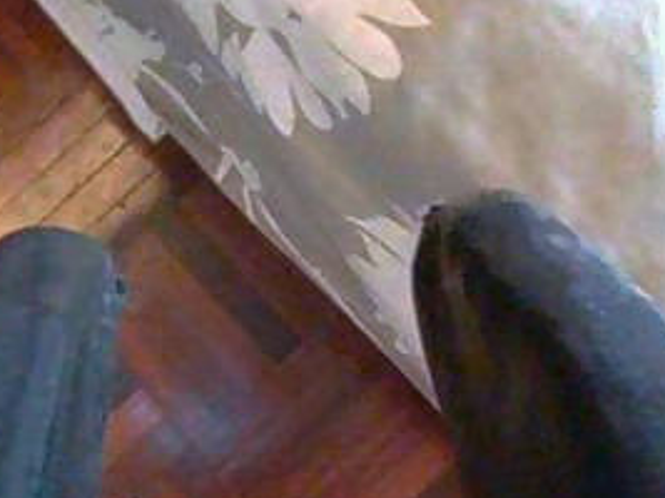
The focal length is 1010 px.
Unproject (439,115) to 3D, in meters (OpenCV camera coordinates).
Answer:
(0.029, -0.036, 0.284)

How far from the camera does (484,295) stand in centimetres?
8.4

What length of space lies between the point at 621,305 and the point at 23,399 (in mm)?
43

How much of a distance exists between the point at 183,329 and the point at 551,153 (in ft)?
1.396

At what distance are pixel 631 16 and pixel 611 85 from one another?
0.056 feet

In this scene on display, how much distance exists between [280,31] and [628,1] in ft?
0.323

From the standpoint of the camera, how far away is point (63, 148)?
66.4 centimetres

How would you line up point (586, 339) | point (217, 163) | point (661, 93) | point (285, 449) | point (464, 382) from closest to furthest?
1. point (586, 339)
2. point (464, 382)
3. point (661, 93)
4. point (217, 163)
5. point (285, 449)

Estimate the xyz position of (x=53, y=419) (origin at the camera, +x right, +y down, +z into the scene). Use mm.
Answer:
(-19, 11, 65)

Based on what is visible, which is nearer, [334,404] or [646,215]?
[646,215]

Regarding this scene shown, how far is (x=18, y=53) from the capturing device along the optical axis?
666mm

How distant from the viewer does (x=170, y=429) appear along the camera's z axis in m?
0.654

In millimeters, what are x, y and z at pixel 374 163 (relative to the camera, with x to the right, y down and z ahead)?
(12, -26, 316)

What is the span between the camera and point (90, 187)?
0.663 metres

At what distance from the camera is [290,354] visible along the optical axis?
661 millimetres

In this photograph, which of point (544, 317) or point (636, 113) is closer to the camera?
point (544, 317)

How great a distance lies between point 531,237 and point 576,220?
0.652 ft

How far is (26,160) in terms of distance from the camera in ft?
2.171

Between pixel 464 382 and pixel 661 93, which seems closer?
pixel 464 382

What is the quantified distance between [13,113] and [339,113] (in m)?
0.419

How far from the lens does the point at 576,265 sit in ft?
0.260

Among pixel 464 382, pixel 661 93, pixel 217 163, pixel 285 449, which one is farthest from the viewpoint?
pixel 285 449

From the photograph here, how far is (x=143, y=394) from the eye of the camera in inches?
25.77
